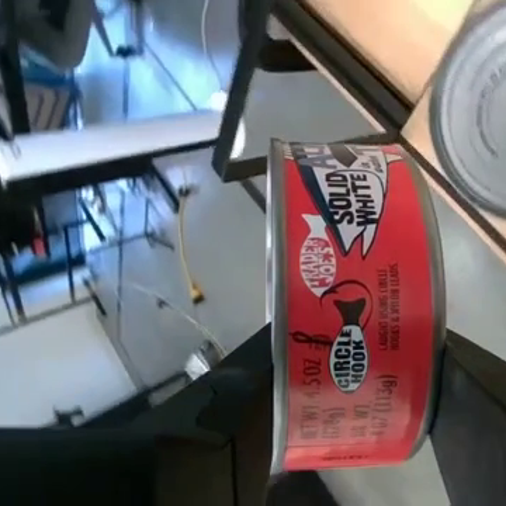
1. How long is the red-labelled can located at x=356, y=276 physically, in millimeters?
72 millimeters
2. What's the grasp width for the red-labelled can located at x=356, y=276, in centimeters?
3.6 centimeters
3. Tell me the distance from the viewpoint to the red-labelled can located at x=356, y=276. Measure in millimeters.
89 millimeters
